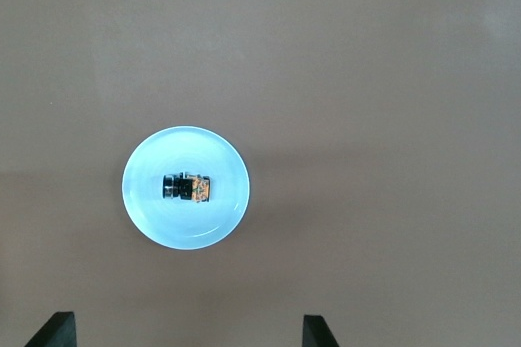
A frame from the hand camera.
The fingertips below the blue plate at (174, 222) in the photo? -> Yes.
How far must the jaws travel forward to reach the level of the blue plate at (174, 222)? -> Roughly 42 cm ahead of the tips.
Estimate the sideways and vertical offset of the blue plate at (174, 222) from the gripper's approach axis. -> You'd move 5 cm to the left and 5 cm down.
